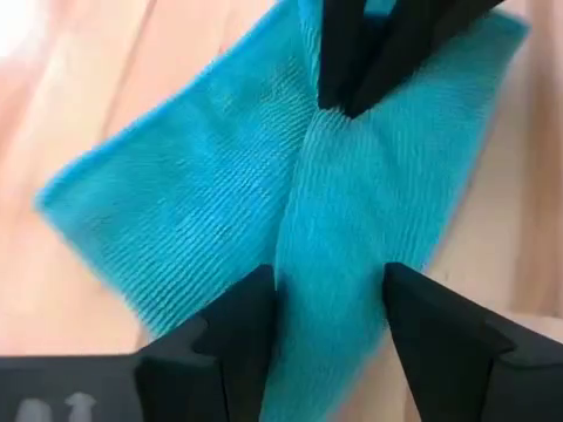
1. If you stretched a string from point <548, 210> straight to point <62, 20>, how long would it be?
22.5 cm.
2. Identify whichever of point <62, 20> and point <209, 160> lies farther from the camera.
Point <62, 20>.
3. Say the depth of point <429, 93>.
13.7 cm.
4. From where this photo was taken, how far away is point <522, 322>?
10.9 cm.
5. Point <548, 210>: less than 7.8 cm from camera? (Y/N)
N.
